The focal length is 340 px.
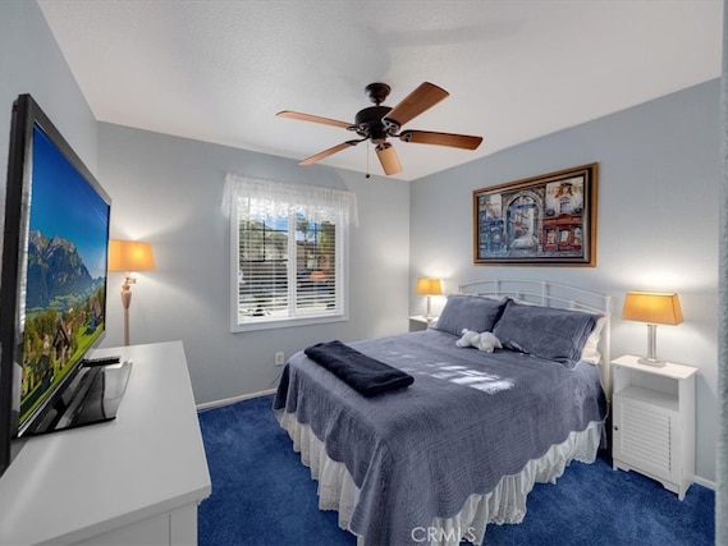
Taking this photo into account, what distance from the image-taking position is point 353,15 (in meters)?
1.61

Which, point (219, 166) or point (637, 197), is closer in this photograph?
point (637, 197)

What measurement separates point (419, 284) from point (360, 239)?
0.89 meters

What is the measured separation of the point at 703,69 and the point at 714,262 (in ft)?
3.85

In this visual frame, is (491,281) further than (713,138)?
Yes

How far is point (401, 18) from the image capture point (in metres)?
1.63

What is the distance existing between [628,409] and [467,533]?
1.39 m

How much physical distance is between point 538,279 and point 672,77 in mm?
1637

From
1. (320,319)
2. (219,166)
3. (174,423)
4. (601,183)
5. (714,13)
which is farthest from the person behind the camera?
(320,319)

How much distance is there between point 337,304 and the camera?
397cm

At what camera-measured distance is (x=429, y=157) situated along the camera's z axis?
11.9 feet

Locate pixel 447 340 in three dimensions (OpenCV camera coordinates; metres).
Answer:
(0.73, 0.59, 2.96)

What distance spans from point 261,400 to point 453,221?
283 centimetres

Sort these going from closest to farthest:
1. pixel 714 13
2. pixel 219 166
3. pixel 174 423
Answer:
pixel 174 423 → pixel 714 13 → pixel 219 166

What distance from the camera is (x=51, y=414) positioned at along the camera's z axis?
1.00 meters

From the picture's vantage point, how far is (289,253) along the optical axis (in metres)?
3.64

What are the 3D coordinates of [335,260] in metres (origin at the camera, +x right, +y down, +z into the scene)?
(-0.34, -0.15, 3.95)

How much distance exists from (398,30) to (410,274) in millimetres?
3136

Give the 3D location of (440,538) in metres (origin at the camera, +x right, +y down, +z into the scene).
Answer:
(0.33, 1.16, 1.48)

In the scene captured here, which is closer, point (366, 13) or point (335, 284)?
point (366, 13)

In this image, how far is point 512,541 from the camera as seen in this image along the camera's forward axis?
167cm

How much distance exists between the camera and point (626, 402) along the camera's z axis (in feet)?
7.38

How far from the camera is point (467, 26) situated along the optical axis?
169cm
